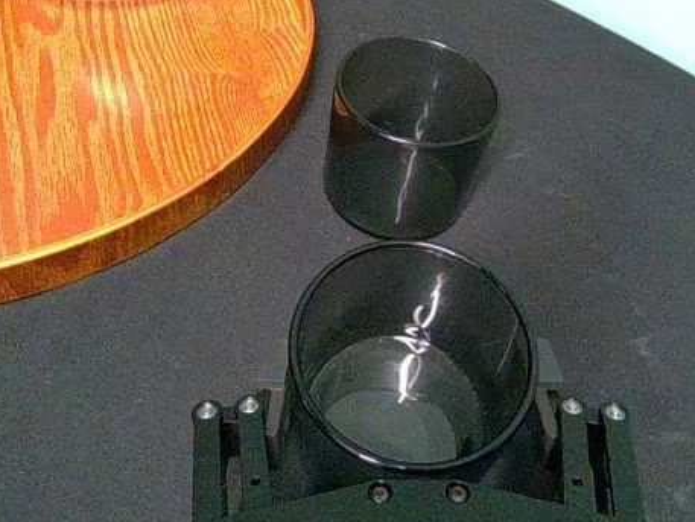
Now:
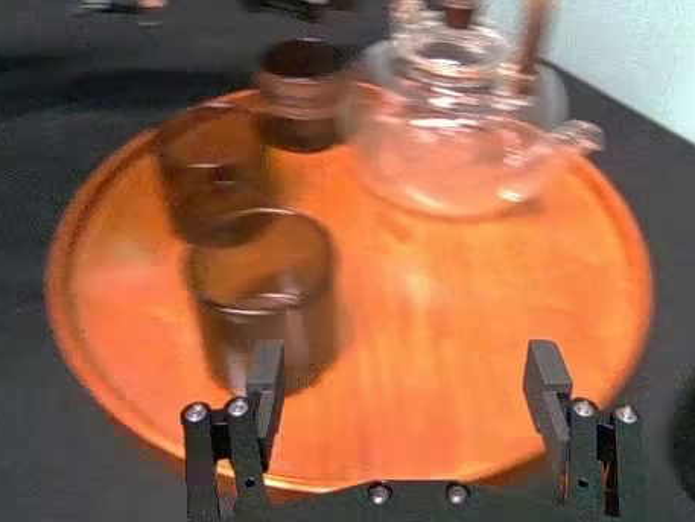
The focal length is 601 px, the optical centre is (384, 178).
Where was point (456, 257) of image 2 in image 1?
[116, 41]
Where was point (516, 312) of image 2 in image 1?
[179, 85]
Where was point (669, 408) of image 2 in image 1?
[328, 148]
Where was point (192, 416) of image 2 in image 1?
on the gripper
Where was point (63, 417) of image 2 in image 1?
out of view
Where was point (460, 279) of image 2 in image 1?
[118, 61]
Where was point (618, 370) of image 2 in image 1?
[270, 117]
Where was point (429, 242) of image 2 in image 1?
[84, 30]
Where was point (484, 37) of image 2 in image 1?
out of view
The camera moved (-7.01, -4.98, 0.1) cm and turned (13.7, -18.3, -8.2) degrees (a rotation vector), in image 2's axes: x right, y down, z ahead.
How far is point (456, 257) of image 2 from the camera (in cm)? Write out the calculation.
In image 1: (116, 41)
Lens distortion: small
Corrected for the turn = (116, 41) rotated by (-13.7, 18.3, 8.2) degrees = (338, 173)
Shift in x = 338 - 456 = -118 px
Pixels from centre = 338 - 384 = -46 px
Depth = (focal length · move right - pixels from centre · move ahead) / shift = (601 · (-7.01) - (-46) · 0.1) / (-118) = (-4213.01 - (-4.6)) / (-118) = -4208.41 / (-118) = 35.7 cm
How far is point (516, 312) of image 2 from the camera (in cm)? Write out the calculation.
In image 1: (179, 85)
Lens distortion: small
Corrected for the turn = (179, 85) rotated by (-13.7, 18.3, 8.2) degrees = (384, 218)
Shift in x = 384 - 516 = -132 px
Pixels from centre = 384 - 384 = 0 px
Depth = (focal length · move right - pixels from centre · move ahead) / shift = (601 · (-7.01) - 0 · 0.1) / (-132) = (-4213.01 - 0) / (-132) = -4213.01 / (-132) = 31.9 cm
